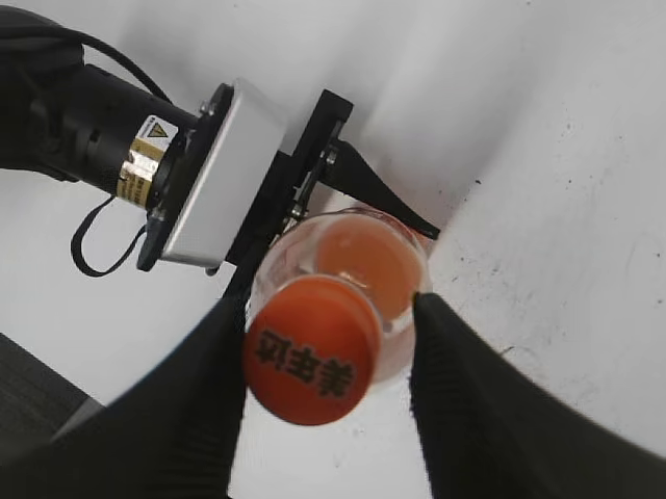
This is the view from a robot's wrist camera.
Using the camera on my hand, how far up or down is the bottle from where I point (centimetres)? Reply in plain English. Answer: 1.2 cm up in the wrist view.
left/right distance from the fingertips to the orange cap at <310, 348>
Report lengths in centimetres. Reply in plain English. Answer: It comes to 0.4 cm left.
